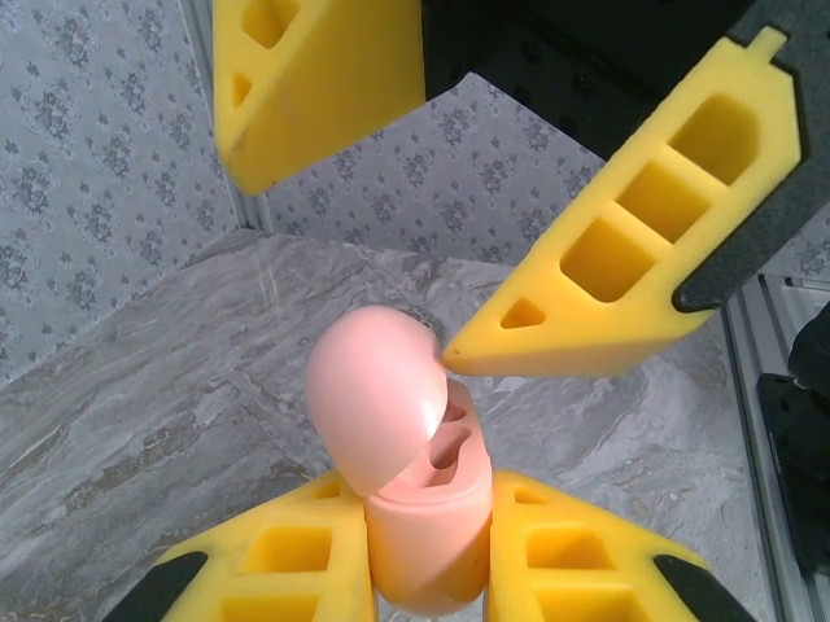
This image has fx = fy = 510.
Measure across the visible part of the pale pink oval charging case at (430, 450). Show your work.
Real span ~ 2.1 cm
Opposite edges: (349, 481), (480, 432)
Span in the image = sqrt((480 - 349)**2 + (481 - 432)**2) = 140 px
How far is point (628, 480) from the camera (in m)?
0.41
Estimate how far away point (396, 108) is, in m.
0.13
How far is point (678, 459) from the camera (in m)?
0.42
